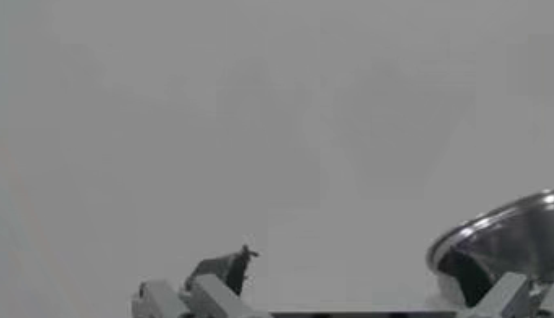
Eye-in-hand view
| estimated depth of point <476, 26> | 26.2 in |
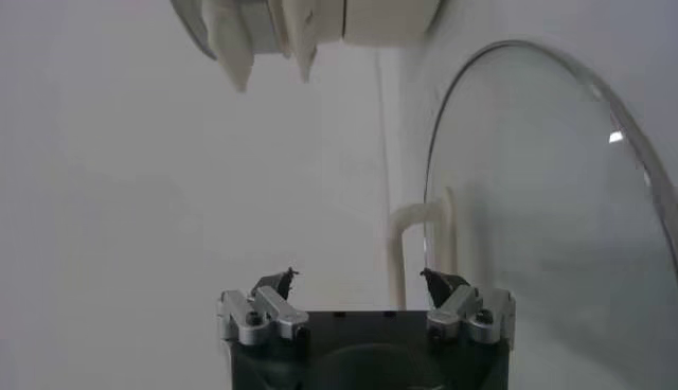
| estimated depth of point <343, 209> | 25.1 in |
